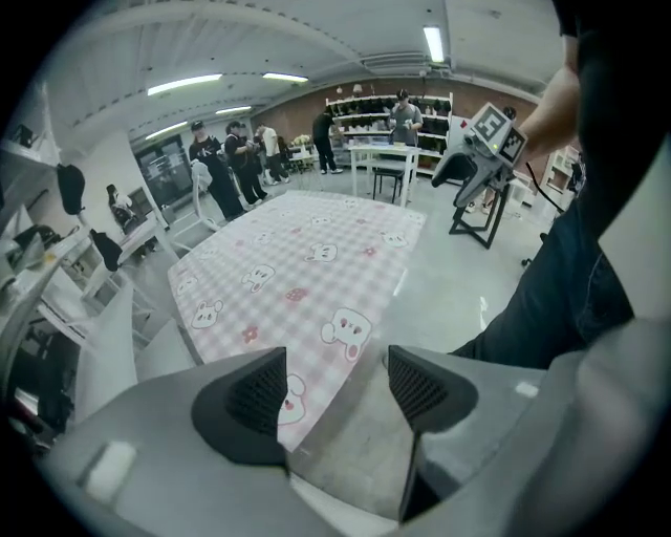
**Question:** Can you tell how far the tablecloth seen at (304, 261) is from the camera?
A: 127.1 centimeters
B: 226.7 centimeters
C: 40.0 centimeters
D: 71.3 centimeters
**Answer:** C

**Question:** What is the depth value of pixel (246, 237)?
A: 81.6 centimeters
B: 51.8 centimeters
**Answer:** B

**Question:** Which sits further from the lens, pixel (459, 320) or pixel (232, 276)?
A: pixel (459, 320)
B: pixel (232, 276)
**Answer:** A

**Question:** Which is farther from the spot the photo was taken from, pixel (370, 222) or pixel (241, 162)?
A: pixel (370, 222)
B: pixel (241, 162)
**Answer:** B

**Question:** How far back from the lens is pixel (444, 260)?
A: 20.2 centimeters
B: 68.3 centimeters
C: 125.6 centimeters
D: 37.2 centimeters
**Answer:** C

